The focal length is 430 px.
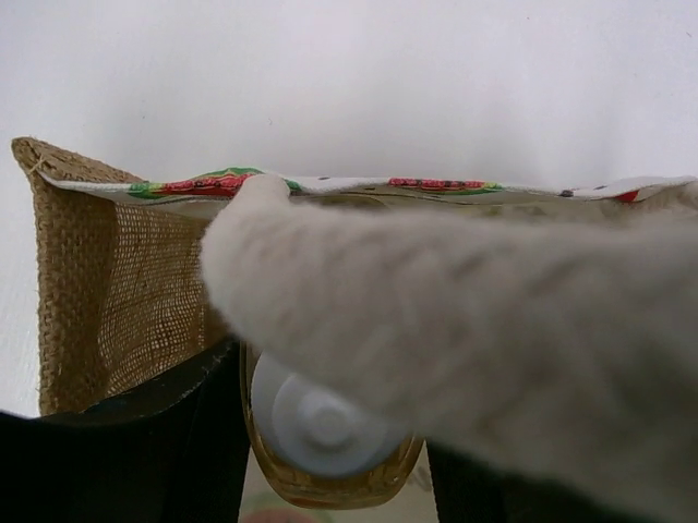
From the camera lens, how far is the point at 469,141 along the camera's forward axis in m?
0.262

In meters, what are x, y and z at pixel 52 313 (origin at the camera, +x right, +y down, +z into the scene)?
(-0.071, 0.012, 0.102)

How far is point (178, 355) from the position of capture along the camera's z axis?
0.594 feet

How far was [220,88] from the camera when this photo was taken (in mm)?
255

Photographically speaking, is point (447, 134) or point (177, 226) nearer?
point (177, 226)

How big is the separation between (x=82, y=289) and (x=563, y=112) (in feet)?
0.906

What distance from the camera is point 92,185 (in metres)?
0.102

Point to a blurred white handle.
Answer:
(480, 327)

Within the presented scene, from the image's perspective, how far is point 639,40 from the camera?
0.270m

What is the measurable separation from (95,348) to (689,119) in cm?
34.7

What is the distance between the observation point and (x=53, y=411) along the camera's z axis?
0.102 meters

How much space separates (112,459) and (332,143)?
230 millimetres

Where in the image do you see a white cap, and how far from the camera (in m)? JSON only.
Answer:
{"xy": [327, 430], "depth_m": 0.088}

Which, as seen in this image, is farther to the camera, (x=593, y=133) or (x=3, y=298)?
(x=593, y=133)

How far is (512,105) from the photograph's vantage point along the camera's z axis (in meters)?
0.264

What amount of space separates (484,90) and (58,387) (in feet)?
0.861

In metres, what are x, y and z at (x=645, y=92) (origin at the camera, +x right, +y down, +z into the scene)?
(0.189, -0.110, 0.269)

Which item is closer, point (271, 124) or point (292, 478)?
point (292, 478)

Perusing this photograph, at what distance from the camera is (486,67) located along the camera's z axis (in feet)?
0.866
